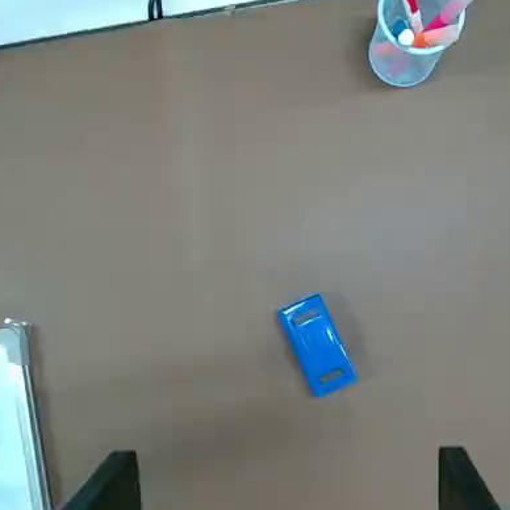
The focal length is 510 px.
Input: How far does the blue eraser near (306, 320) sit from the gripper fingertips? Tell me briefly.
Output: Measured from the fingertips, the blue eraser near (306, 320) is 0.410m away.
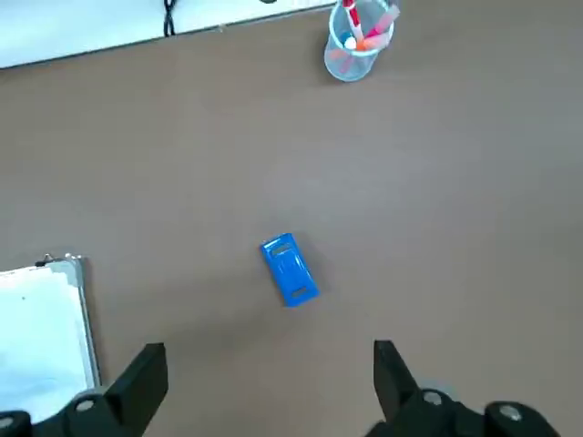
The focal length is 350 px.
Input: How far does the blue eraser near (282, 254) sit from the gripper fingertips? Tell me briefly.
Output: Measured from the fingertips, the blue eraser near (282, 254) is 0.385m away.
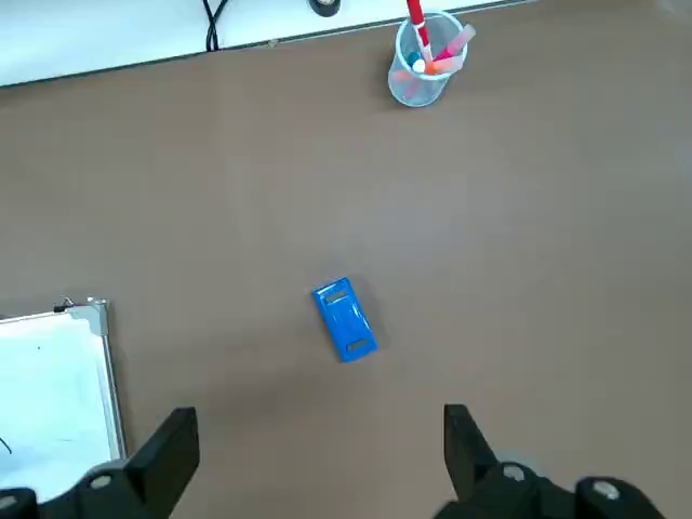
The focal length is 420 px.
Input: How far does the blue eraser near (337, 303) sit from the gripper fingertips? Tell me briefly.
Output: Measured from the fingertips, the blue eraser near (337, 303) is 0.408m away.
